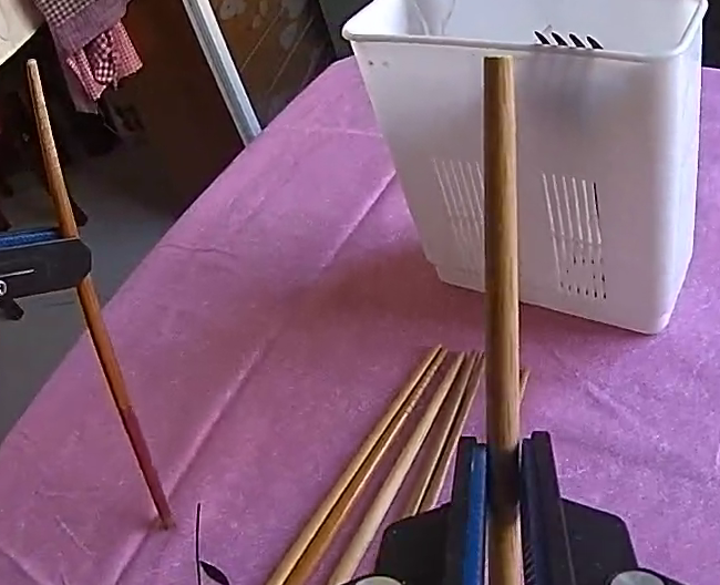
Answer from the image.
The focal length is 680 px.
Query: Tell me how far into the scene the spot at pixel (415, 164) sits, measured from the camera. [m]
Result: About 0.313 m.
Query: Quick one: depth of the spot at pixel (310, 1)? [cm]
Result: That's 183.4 cm.
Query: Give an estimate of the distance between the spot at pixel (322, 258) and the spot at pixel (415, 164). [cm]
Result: Roughly 13.1 cm.
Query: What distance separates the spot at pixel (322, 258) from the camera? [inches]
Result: Approximately 16.9 in.
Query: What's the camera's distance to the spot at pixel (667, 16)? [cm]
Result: About 23.7 cm.
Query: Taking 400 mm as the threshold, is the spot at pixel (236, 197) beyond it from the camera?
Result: yes
